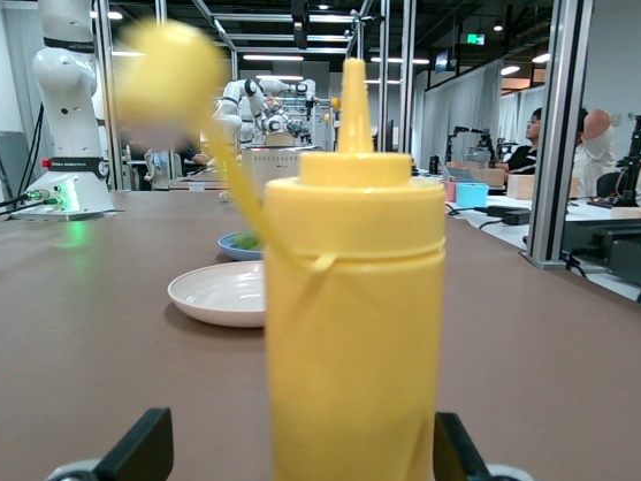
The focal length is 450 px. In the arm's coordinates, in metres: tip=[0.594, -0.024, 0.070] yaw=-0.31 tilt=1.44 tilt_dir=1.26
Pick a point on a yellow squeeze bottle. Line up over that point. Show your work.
Yellow squeeze bottle: at (352, 331)
Going straight down, the gripper lands at: (307, 421)
Offset right in the image ≈ 0.015 m
Offset up in the image ≈ -0.024 m (as if seen from straight overhead; perspective puts the point's pixel above the landing spot)
Image right, in the arm's axes = (cos(yaw), sin(yaw)) = (cos(-0.31), sin(-0.31)) = (0.952, -0.305)
Image up, in the arm's axes = (-sin(yaw), cos(yaw)) = (0.305, 0.952)
Move = offset right * image right + offset up * image up = 0.015 * (0.952, -0.305) + (-0.024) * (0.305, 0.952) = (0.007, -0.027) m
Goal = tip + move = (0.594, -0.024) + (0.007, -0.027) = (0.601, -0.051) m
Length of the move = sqrt(0.007^2 + (-0.027)^2) = 0.028 m
Lined up already (within 0.02 m)? 0.028 >= 0.02, so no
